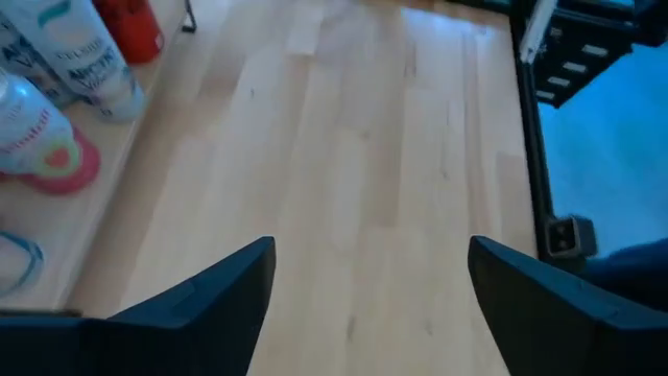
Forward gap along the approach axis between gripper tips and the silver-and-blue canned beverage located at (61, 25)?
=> approx. 7.3 inches
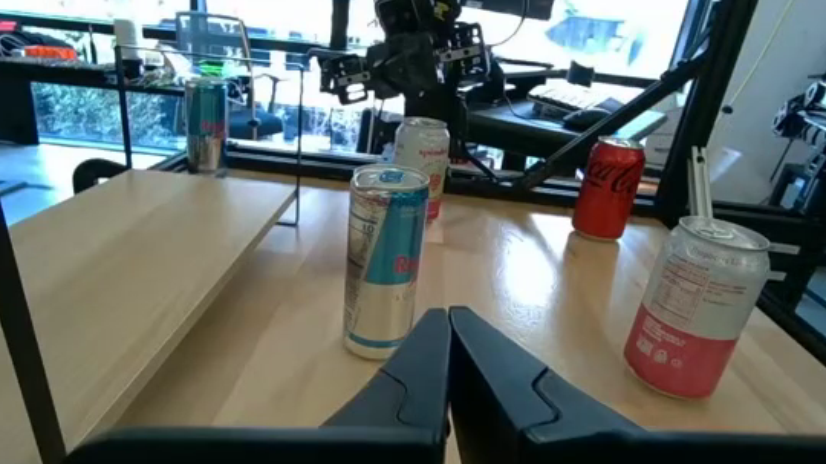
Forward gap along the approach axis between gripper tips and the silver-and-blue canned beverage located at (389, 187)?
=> approx. 8.2 inches
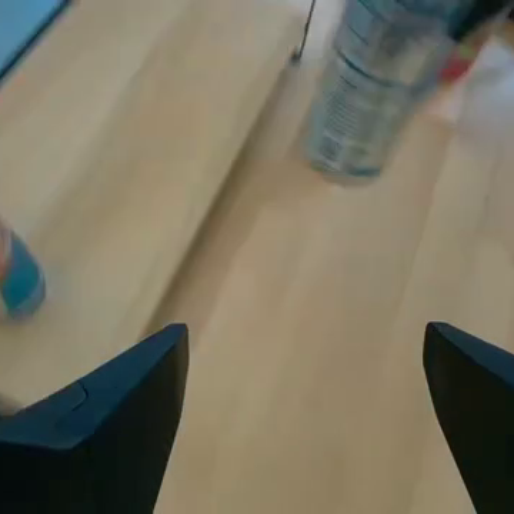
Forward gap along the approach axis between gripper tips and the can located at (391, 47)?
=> approx. 4.0 inches
